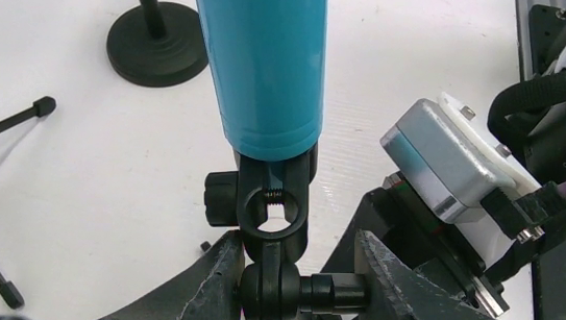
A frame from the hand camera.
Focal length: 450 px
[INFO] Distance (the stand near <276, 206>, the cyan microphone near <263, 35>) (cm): 5.9
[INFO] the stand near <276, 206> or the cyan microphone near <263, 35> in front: cyan microphone
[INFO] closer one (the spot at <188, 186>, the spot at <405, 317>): spot at <405, 317>
